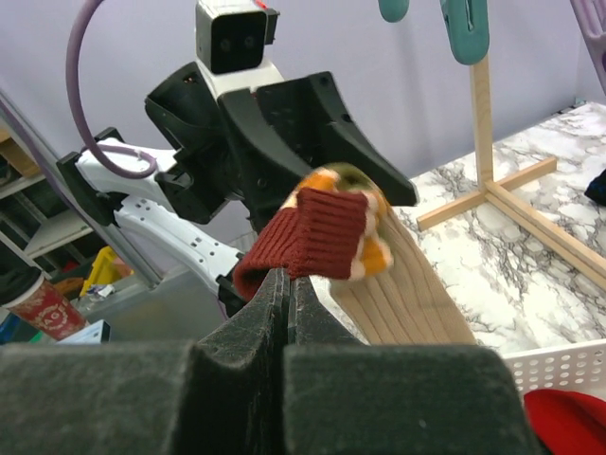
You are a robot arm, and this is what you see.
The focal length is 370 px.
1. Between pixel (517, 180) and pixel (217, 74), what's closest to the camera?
Pixel (217, 74).
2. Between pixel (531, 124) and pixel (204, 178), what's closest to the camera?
Pixel (204, 178).
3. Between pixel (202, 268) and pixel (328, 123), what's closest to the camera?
Pixel (328, 123).
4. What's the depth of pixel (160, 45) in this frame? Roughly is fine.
0.61 metres.
